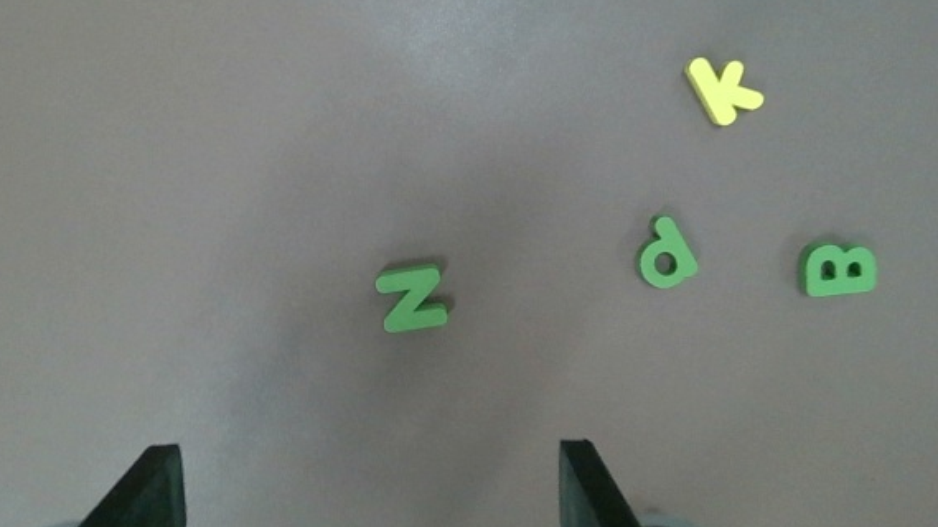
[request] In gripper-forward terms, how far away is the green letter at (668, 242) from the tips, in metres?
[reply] 0.139
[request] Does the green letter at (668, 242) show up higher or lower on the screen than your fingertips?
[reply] higher
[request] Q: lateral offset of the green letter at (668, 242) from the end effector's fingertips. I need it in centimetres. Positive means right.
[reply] +13.2
